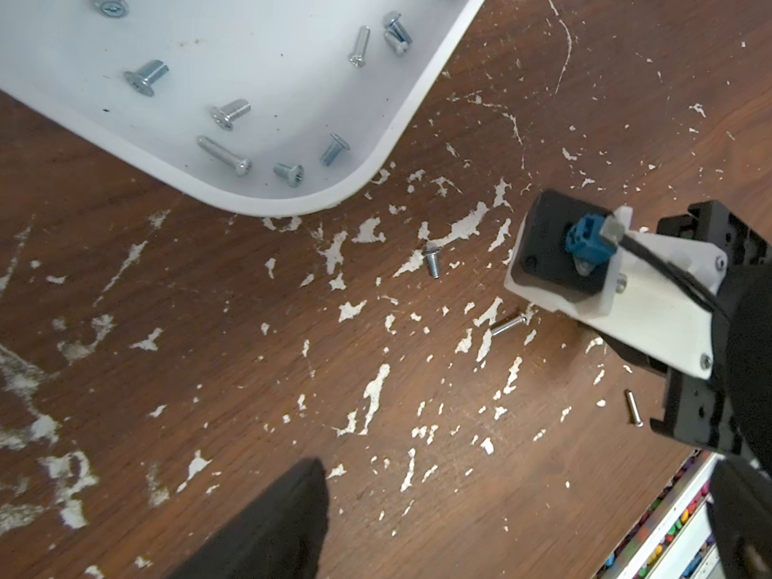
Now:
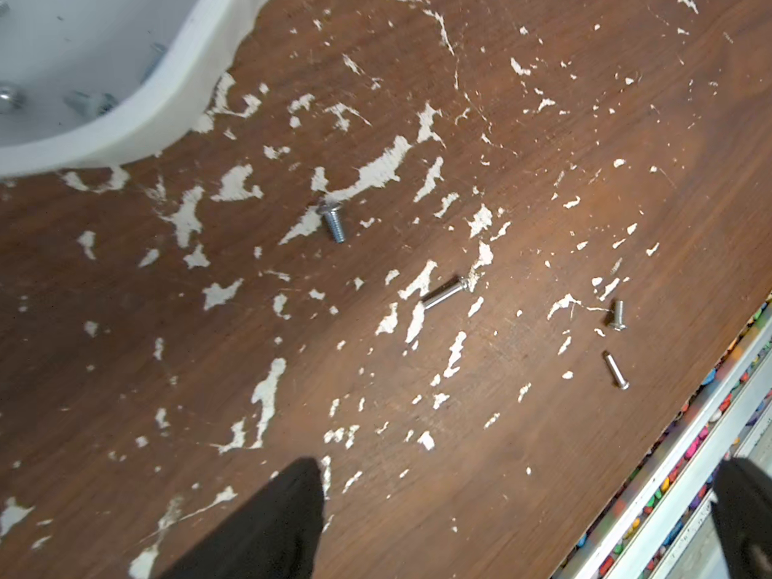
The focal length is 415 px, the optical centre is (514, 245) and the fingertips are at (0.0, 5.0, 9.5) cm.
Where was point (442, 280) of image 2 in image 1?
[506, 313]
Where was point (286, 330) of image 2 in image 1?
[392, 343]
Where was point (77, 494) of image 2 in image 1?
[239, 455]
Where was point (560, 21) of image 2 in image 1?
[599, 121]
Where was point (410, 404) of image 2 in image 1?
[477, 412]
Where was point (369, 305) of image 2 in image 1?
[451, 329]
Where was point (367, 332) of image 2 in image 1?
[449, 350]
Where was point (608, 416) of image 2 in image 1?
[635, 444]
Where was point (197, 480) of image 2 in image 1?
[320, 455]
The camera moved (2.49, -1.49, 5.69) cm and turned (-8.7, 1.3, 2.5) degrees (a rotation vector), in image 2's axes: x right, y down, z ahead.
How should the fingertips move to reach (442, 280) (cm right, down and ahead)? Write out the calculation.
Match in image 1: (506, 313)
Lens distortion: small
Corrected for the turn = (506, 313) rotated by (8.7, -1.3, -2.5) degrees = (498, 250)
Shift in x = 498 − 442 = 56 px
Pixels from centre = 498 − 514 = -16 px
Depth = (focal length × move right − pixels from centre × move ahead) / shift = (415 × 2.49 − (-16) × 5.69) / 56 = (1033.35 − (-91.04)) / 56 = 1124.39 / 56 = 20.1 cm
Right of the camera = (x − centre x) × depth / focal length = (442 − 514) × 20.1 / 415 = -3.5 cm
Down from the camera = (y − centre y) × depth / focal length = (280 − 245) × 20.1 / 415 = 1.7 cm
From the fingertips = (right, down, depth) − fingertips = (-3.5, 1.7, 20.1) − (0.0, 5.0, 9.5) = (-3.5, -3.3, 10.6) cm
Between the fingers? no
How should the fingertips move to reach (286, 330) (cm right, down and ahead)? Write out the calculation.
Match in image 1: (392, 343)
Lens distortion: small
Corrected for the turn = (392, 343) rotated by (8.7, -1.3, -2.5) degrees = (388, 284)
Shift in x = 388 − 286 = 102 px
Pixels from centre = 388 − 514 = -126 px
Depth = (focal length × move right − pixels from centre × move ahead) / shift = (415 × 2.49 − (-126) × 5.69) / 102 = (1033.35 − (-716.94)) / 102 = 1750.29 / 102 = 17.2 cm
Right of the camera ≈ -9.5 cm
Down from the camera ≈ 3.3 cm
From the fingertips = (right, down, depth) − fingertips = (-9.5, 3.3, 17.2) − (0.0, 5.0, 9.5) = (-9.5, -1.7, 7.7) cm
Between the fingers? no
